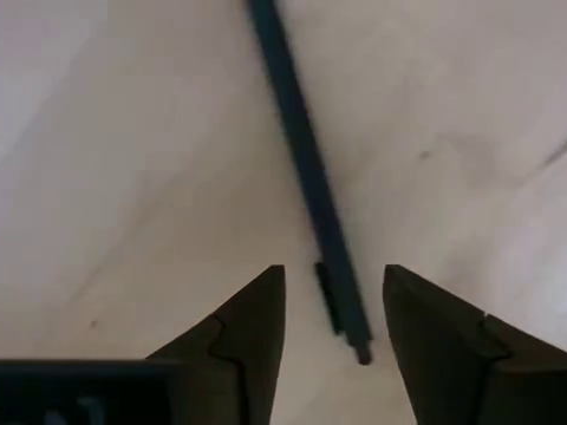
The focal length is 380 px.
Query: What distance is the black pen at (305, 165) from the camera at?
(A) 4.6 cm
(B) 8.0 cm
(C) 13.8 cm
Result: C
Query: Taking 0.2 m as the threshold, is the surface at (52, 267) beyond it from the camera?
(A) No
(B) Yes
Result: A
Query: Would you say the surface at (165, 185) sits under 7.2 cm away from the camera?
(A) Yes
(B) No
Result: B
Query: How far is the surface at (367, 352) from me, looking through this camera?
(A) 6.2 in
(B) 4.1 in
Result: A
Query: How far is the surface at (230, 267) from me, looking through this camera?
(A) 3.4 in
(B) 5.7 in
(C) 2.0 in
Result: B
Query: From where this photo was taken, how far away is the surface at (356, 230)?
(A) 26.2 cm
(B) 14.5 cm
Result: B
